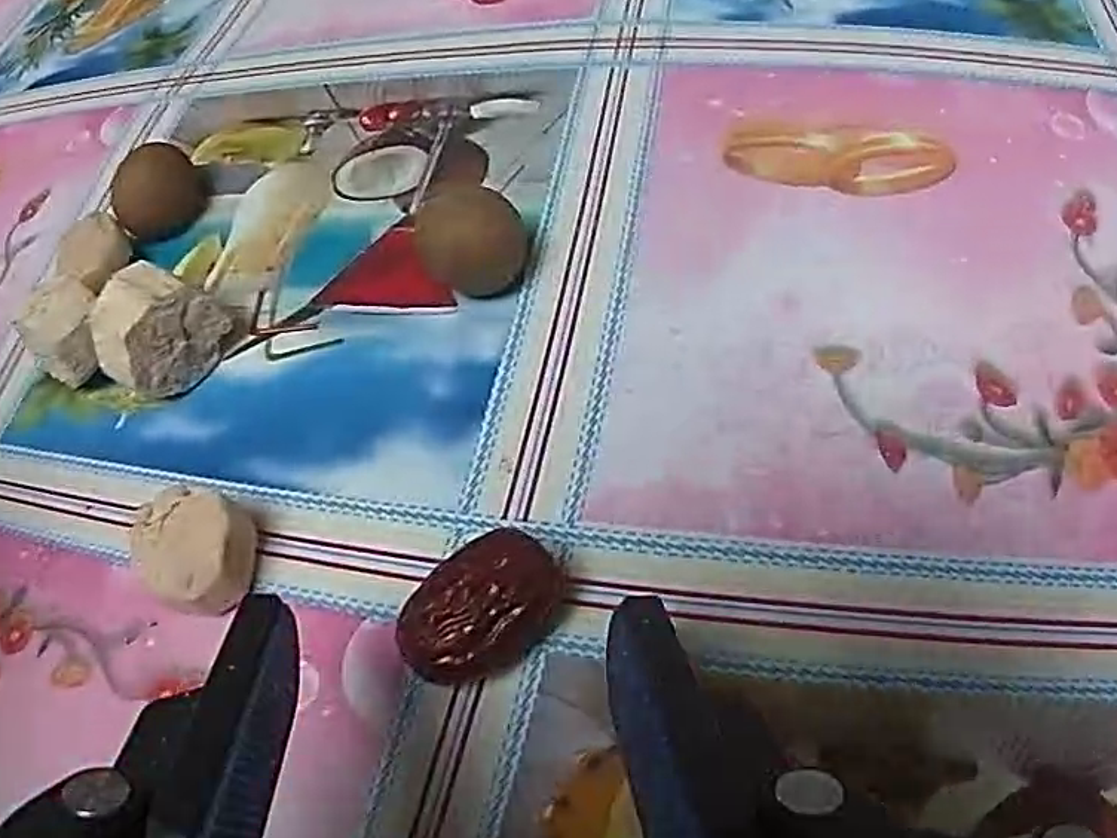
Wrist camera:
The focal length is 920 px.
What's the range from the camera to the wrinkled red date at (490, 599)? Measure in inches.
about 5.3 inches

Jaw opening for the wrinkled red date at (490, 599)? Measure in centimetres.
about 1.9 centimetres

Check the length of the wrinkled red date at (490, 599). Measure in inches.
about 1.1 inches

